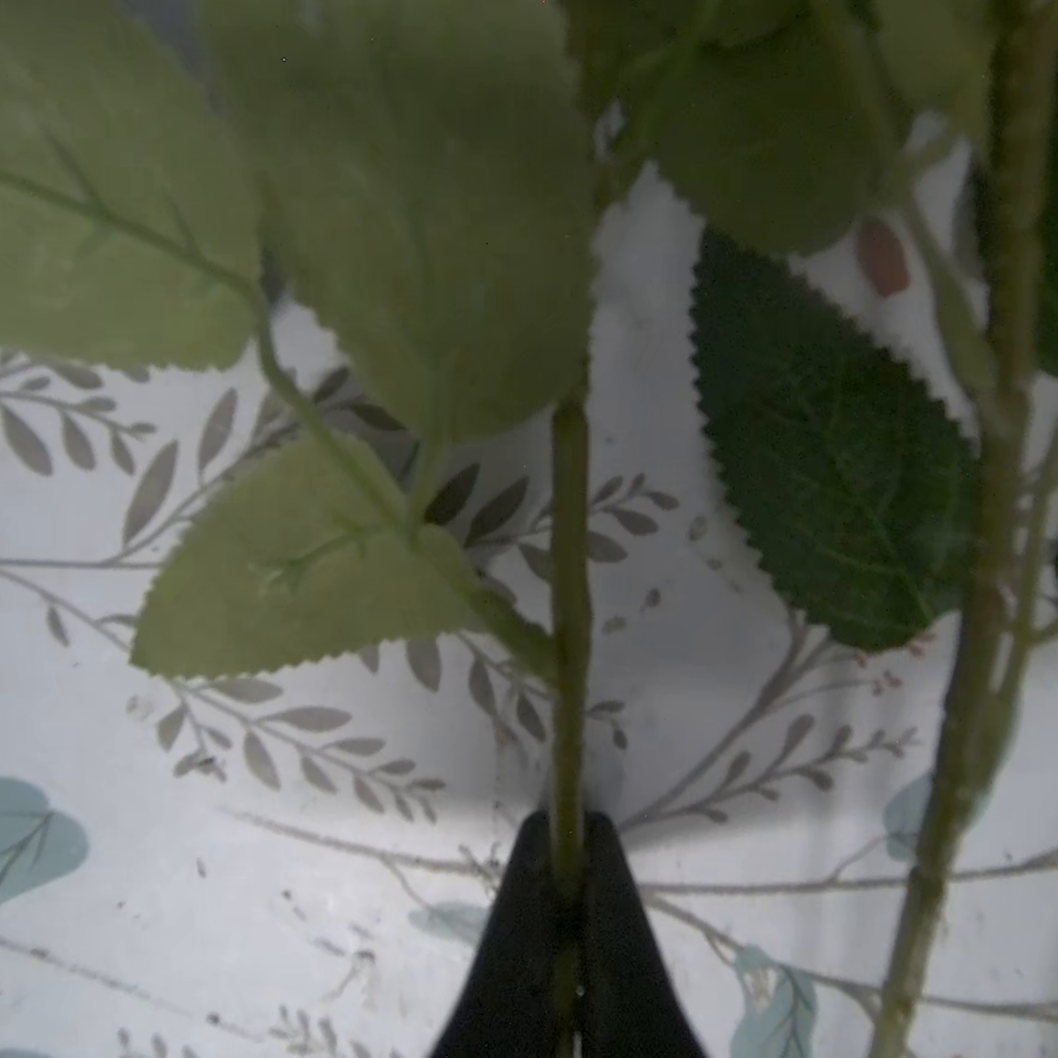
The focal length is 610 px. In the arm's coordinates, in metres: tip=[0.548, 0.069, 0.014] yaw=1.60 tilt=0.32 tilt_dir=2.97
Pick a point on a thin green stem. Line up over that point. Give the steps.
Thin green stem: pixel (569, 531)
Going straight down, the gripper lands at: (579, 849)
Gap right in the picture ≈ -0.002 m
Gap up in the picture ≈ 0.048 m
Picture right, in the arm's axes = (cos(yaw), sin(yaw)) = (cos(1.60), sin(1.60)) = (-0.029, 1.000)
Picture up, in the arm's axes = (-sin(yaw), cos(yaw)) = (-1.000, -0.029)
Move = gap right × picture right + gap up × picture up = -0.002 × (-0.029, 1.000) + 0.048 × (-1.000, -0.029) = (-0.048, -0.003) m
New position = tip + move = (0.548, 0.069) + (-0.048, -0.003) = (0.500, 0.066) m
Distance to move = √((-0.048)² + (-0.003)²) = 0.048 m
Lined up before the move (within 0.02 m)? 0.048 ≥ 0.02, so no
